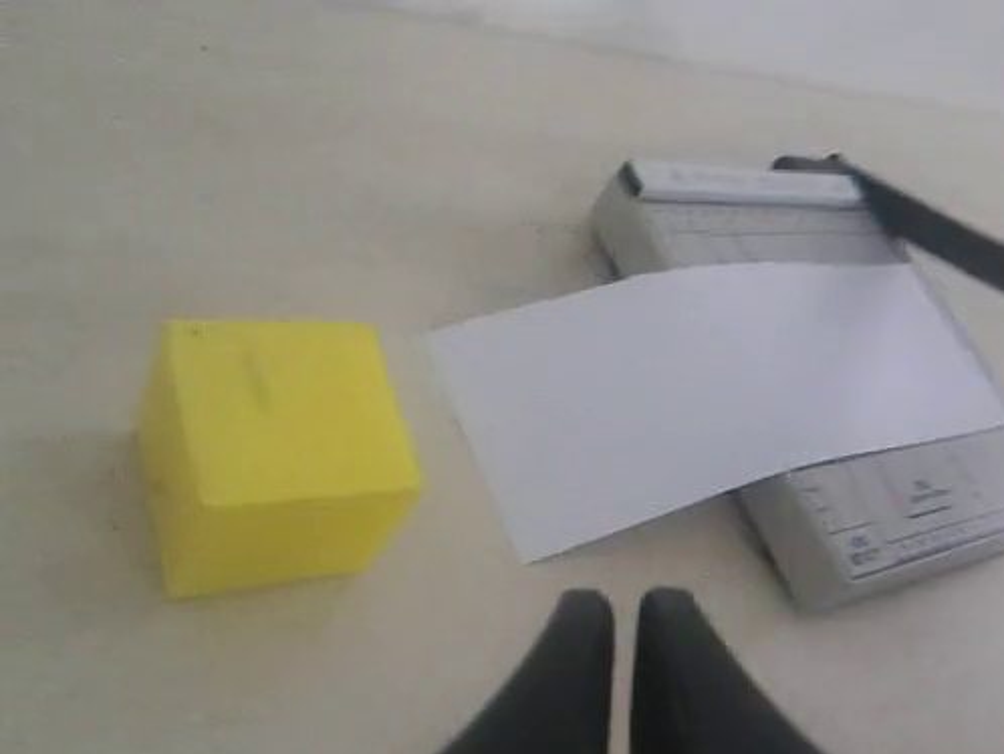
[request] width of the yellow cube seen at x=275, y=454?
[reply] About 82mm.
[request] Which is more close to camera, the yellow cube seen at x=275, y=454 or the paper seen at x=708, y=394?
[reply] Closer: the yellow cube
